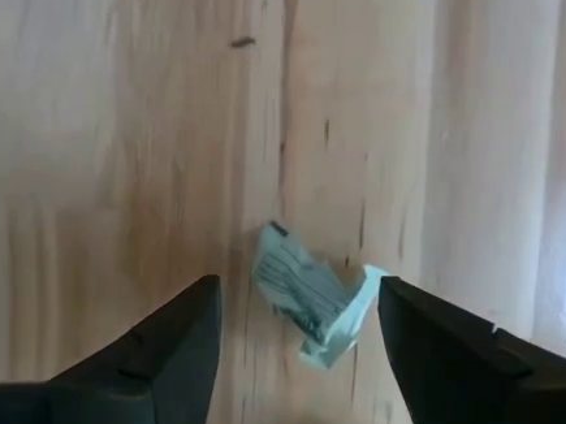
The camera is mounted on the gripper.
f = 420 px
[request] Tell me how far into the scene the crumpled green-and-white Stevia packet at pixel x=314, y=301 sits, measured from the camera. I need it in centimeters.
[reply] approximately 11.8 cm
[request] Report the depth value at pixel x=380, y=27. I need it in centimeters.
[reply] approximately 12.5 cm
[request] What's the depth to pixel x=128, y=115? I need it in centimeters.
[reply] approximately 10.9 cm
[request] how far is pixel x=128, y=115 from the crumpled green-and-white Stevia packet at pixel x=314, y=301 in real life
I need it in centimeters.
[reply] approximately 7.1 cm
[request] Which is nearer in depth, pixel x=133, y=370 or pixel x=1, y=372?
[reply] pixel x=133, y=370
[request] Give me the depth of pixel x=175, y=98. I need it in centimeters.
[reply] approximately 11.2 cm
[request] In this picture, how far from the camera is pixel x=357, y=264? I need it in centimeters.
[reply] approximately 12.6 cm
